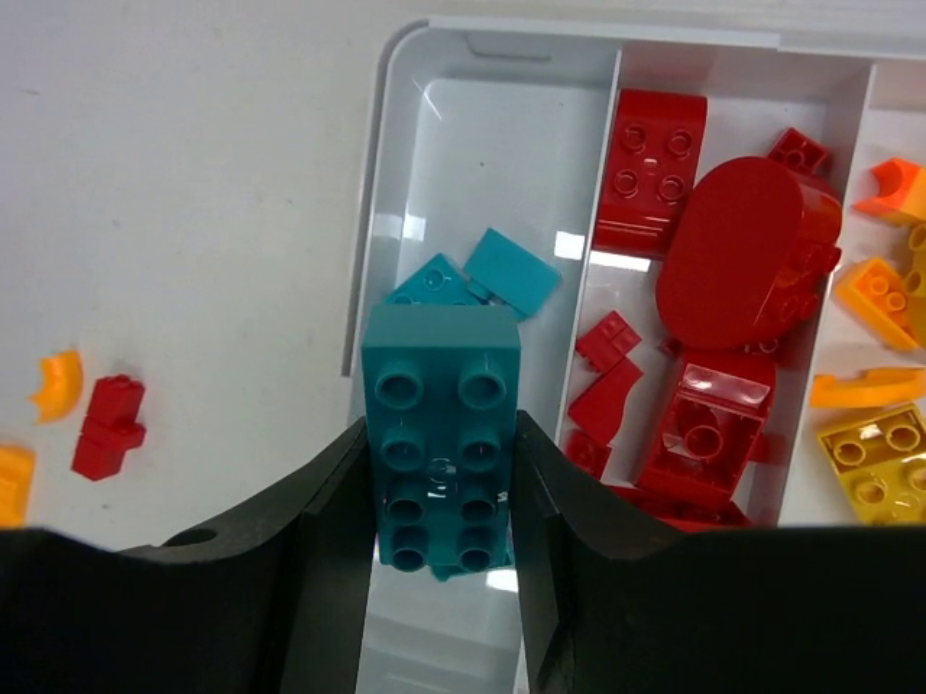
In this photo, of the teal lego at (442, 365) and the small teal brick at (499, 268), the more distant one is the small teal brick.
